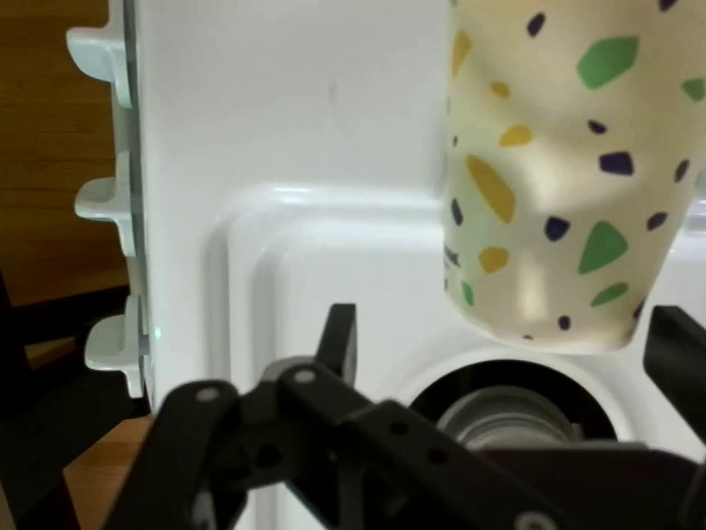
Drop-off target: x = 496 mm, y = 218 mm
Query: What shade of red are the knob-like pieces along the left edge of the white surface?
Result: They are not red; they are white.
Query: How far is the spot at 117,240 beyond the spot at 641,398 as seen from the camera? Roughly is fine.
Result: 1024 mm
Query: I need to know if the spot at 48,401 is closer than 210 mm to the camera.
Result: no
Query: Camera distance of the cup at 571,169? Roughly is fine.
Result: 127 mm
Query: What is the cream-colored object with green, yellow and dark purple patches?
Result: It is a cup with a speckled, terrazzo-like pattern.
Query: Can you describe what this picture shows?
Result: A black gripper reaches over a glossy white molded surface with a round dark opening, next to a cream cup with colorful patches, with a wooden floor visible at the left.
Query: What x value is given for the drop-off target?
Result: 496 mm
